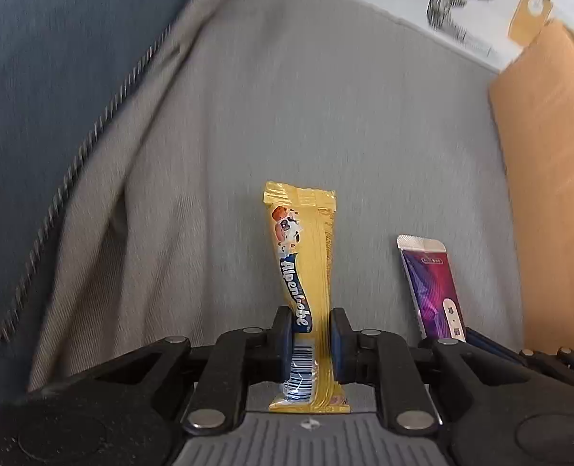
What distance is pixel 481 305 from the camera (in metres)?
0.225

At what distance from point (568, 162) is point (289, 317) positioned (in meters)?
0.243

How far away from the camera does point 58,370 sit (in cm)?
13.7

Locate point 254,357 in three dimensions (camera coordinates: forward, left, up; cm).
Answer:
(9.7, 1.0, -3.6)

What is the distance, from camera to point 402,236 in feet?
0.723

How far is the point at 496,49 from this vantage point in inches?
15.91

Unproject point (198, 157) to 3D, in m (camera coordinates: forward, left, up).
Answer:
(0.207, 0.054, 0.045)

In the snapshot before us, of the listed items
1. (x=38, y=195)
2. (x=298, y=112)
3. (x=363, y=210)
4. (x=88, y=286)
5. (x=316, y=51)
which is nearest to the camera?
(x=38, y=195)

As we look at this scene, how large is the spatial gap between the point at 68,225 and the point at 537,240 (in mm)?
313

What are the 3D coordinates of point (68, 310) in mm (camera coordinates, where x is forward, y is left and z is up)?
(135, 99, -35)

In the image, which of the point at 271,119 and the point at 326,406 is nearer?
the point at 326,406

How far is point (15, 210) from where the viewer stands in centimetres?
11.5

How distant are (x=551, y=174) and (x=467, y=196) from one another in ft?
0.252

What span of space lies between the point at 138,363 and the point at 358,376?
64 mm

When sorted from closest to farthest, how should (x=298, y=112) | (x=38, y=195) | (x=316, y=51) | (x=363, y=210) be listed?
(x=38, y=195) → (x=363, y=210) → (x=298, y=112) → (x=316, y=51)

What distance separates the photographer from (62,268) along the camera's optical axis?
0.137 m

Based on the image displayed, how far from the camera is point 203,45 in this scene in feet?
0.814

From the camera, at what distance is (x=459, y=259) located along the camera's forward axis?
0.237 metres

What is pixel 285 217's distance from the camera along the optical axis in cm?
15.4

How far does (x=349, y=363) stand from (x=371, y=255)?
12.8 centimetres

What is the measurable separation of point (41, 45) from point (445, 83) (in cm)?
35.6

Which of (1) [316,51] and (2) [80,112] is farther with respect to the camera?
(1) [316,51]

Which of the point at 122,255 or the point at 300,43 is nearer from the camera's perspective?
the point at 122,255
